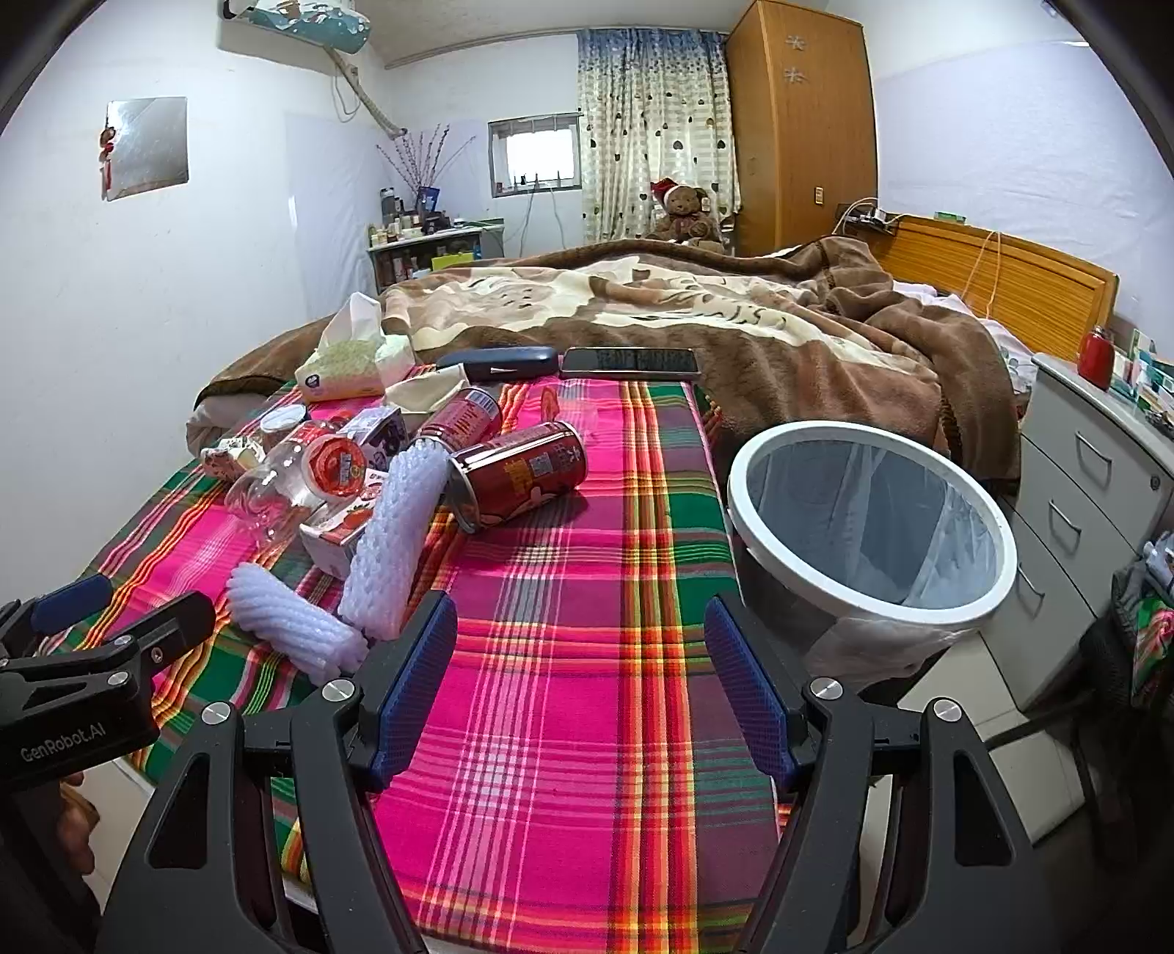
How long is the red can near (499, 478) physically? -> about 9.0 cm
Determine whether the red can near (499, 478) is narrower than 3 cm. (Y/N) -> N
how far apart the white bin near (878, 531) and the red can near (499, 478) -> about 36.0 cm
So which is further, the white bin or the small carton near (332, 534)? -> the white bin
